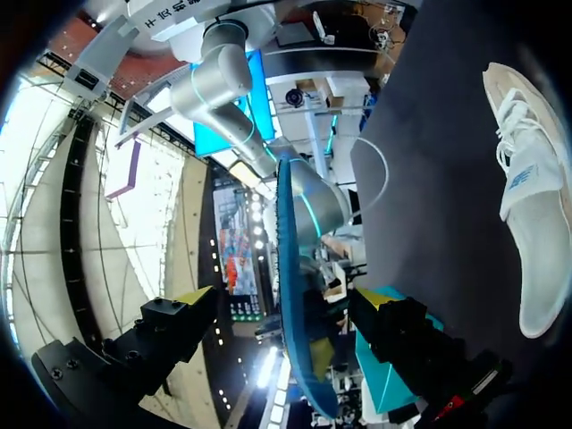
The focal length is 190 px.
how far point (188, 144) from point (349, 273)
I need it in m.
5.39
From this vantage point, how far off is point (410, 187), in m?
0.42
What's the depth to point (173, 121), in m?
2.79
